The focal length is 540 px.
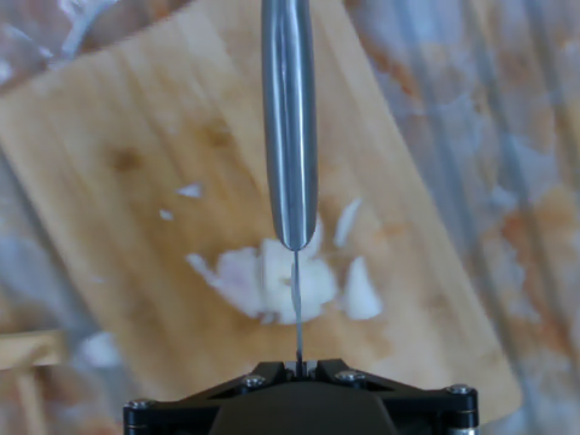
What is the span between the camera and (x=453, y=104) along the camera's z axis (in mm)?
362

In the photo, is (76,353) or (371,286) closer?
(371,286)

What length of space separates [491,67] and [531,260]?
0.135m

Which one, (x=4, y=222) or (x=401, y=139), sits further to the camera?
(x=4, y=222)

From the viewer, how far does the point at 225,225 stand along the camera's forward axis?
14.25 inches

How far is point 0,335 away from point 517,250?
0.368m

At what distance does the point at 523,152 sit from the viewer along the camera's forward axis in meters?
0.366

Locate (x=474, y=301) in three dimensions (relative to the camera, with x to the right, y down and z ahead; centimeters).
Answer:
(12.5, 5.7, 36.6)

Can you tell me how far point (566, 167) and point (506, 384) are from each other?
0.508 feet

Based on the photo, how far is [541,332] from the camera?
1.257ft

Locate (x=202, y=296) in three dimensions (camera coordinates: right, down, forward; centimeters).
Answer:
(-5.9, 5.3, 37.0)

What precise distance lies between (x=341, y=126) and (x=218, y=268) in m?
0.122

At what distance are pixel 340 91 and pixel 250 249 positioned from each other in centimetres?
11.6

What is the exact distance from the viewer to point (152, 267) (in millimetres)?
368

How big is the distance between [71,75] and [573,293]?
0.367m

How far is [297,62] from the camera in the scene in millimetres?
156

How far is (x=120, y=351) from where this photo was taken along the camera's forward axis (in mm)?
378

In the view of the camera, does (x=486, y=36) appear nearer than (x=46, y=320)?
Yes

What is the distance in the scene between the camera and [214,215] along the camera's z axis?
362 mm

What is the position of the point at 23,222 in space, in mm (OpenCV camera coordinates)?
(-185, 4, 385)

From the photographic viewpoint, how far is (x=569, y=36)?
35.3 cm
